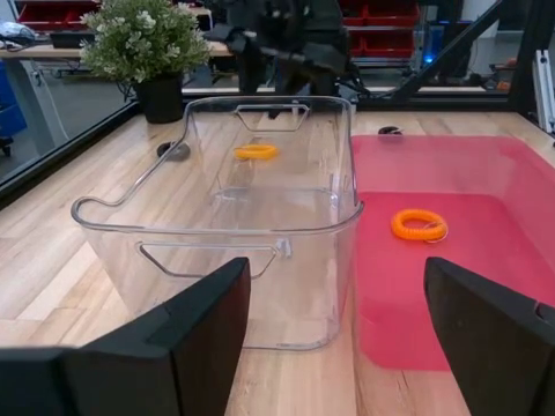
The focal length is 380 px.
[request] Is the surface at (401, 202) less than 30 centimetres out from the lens? Reply YES or NO.
[reply] NO
[request] Is the surface at (297, 109) less than 82 centimetres out from the lens? Reply YES or NO.
[reply] YES
[request] Is the surface at (184, 213) less than 20 centimetres out from the lens? Reply YES or NO.
[reply] NO
